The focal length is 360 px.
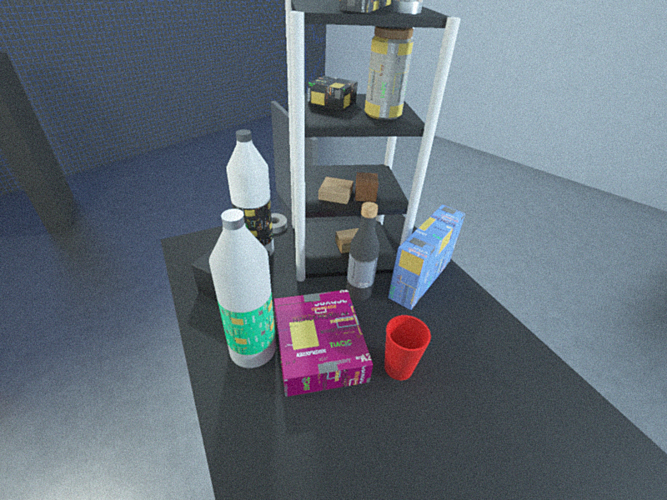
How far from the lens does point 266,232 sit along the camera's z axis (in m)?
0.871

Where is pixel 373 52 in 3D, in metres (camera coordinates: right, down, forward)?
(0.069, -0.347, 0.636)

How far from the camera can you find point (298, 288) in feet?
2.751

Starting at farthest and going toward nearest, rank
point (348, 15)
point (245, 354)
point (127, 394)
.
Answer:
point (127, 394)
point (245, 354)
point (348, 15)

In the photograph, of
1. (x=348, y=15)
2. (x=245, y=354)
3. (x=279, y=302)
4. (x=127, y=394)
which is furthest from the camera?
(x=127, y=394)

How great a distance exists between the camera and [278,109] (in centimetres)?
237.4

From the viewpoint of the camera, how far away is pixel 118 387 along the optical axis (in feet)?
5.171

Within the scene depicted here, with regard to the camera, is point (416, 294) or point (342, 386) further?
point (416, 294)

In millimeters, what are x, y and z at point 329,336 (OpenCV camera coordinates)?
(-7, 159, 669)

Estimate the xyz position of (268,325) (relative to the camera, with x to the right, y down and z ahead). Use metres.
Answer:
(-0.113, 0.132, 0.635)

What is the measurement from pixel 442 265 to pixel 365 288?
21.6 cm

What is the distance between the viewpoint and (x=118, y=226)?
246.3 centimetres

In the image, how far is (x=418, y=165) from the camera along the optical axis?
0.707 m

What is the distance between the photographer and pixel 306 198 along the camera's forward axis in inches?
31.07

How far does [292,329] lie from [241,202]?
1.011ft

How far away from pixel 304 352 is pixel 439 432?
0.259 m

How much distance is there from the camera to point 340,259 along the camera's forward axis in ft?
2.965

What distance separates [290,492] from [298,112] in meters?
0.586

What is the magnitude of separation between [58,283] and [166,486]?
135.8cm

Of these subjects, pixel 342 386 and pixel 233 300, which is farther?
pixel 342 386

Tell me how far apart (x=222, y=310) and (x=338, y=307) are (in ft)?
0.765

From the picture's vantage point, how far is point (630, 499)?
53.6 centimetres
